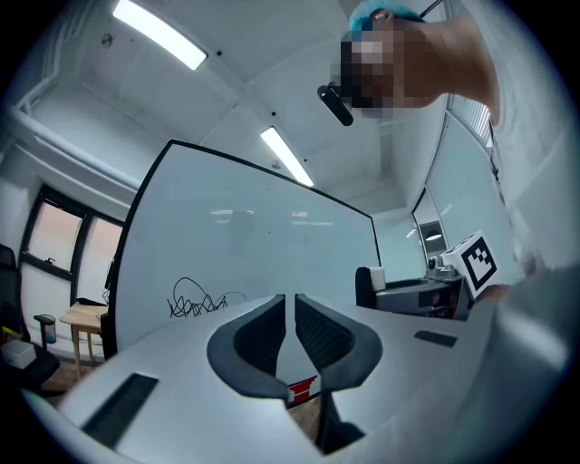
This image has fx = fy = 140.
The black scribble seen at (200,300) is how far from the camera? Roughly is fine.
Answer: 1 foot
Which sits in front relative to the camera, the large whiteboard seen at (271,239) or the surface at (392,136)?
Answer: the large whiteboard seen at (271,239)
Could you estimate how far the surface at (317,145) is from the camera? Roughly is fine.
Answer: 7 feet
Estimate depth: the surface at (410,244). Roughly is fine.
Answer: 7 feet
